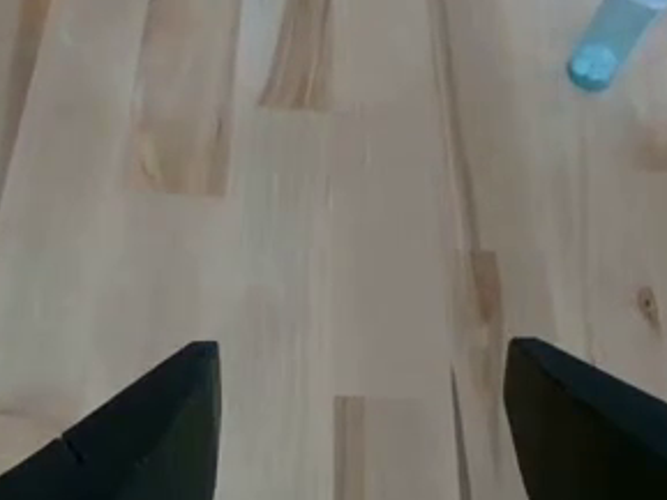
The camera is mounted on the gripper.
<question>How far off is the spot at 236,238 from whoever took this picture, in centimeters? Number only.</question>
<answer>29.5</answer>
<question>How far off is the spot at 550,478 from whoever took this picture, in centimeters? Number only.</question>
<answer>9.2</answer>
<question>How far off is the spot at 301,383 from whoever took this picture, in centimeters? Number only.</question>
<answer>26.9</answer>
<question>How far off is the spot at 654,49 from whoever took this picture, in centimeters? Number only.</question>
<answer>38.0</answer>
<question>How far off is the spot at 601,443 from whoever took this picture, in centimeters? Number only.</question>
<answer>8.0</answer>
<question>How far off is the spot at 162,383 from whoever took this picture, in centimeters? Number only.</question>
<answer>8.9</answer>
